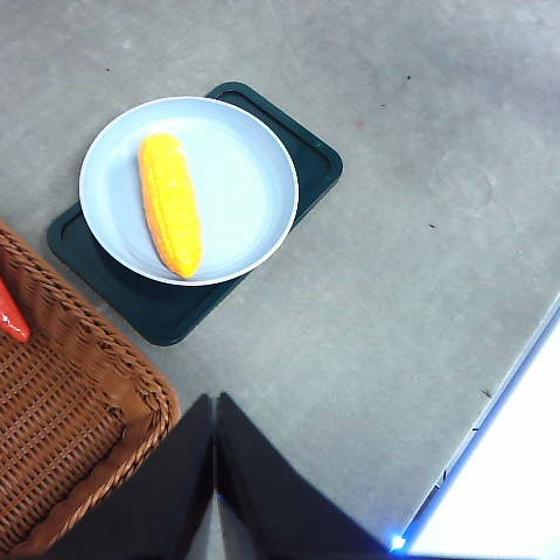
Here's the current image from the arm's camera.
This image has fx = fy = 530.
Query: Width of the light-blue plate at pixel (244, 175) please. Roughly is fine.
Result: roughly 20 centimeters
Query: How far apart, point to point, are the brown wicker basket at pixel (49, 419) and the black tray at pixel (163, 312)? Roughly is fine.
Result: They're about 13 centimeters apart.
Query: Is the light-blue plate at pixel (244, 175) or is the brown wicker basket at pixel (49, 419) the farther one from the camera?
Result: The light-blue plate.
